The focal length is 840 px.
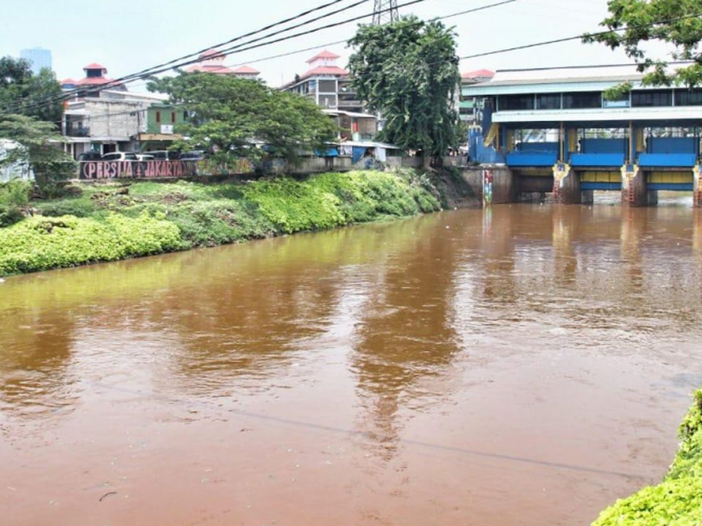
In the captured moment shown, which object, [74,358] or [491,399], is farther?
[74,358]

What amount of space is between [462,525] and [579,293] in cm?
1387

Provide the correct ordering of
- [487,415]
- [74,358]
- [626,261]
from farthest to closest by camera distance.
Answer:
[626,261], [74,358], [487,415]

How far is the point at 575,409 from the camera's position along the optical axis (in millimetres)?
11551

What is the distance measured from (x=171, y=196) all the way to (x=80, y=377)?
1954 cm

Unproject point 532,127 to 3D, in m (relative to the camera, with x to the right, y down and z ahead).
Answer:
(11.84, -8.82, 55.04)

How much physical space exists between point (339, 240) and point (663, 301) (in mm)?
16085

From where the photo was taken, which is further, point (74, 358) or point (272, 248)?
point (272, 248)

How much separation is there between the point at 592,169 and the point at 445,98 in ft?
37.1

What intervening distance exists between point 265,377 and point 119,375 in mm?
2394

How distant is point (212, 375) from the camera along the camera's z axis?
44.3 feet

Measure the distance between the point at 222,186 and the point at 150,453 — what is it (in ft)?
86.7

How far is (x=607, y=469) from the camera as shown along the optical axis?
9.41 m

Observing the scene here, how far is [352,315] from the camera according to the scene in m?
18.3

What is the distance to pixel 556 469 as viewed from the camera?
30.9ft

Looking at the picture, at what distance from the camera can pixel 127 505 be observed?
28.0 ft

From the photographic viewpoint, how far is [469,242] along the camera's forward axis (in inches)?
1289

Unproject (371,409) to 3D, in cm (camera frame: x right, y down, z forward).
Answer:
(28, 203, 1166)

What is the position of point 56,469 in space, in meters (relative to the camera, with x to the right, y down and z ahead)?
(-3.34, 2.35, 9.49)

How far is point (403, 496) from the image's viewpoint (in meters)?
8.78

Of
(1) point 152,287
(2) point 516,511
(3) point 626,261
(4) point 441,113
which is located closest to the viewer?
(2) point 516,511

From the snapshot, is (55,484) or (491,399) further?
(491,399)

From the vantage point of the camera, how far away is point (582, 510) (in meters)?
8.37
